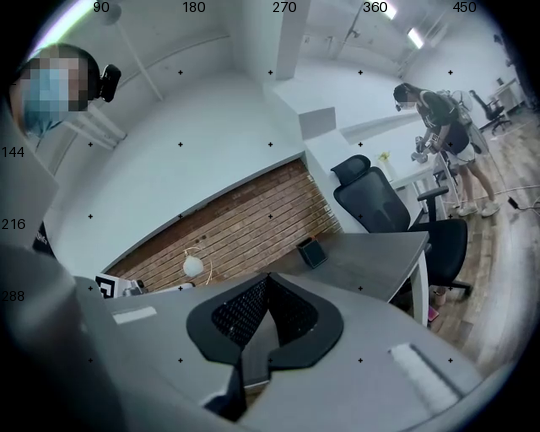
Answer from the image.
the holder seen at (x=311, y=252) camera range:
55.4 cm
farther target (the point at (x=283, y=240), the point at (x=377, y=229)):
The point at (x=283, y=240)
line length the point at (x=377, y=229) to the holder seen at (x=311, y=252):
51.1 cm
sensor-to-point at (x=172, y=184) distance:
86.4 cm
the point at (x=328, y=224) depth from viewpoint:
105.3 cm
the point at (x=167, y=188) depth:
85.6 cm
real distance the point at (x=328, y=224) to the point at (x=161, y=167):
155.0 cm
